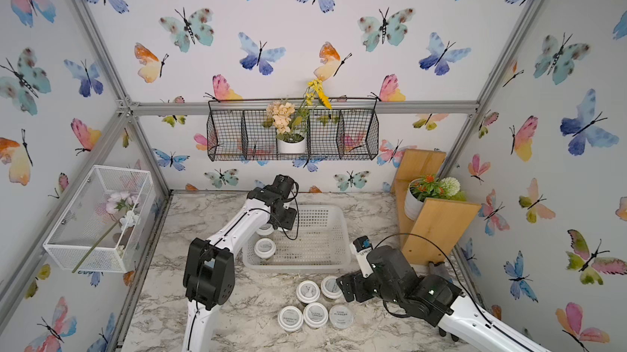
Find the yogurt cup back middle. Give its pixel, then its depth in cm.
(307, 291), 87.1 cm
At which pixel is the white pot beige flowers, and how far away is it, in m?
(290, 121), 0.841 m
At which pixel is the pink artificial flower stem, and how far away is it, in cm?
(122, 207), 76.6 cm
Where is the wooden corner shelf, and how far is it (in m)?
(439, 227), 0.858 m
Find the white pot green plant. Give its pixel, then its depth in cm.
(418, 189), 94.3 cm
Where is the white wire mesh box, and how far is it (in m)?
(108, 219), 0.750 m
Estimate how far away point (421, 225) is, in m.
0.86
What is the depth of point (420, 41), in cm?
82.9
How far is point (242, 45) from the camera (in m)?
0.83
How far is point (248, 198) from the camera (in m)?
0.70
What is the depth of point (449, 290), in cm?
51.8
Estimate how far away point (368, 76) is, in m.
0.91
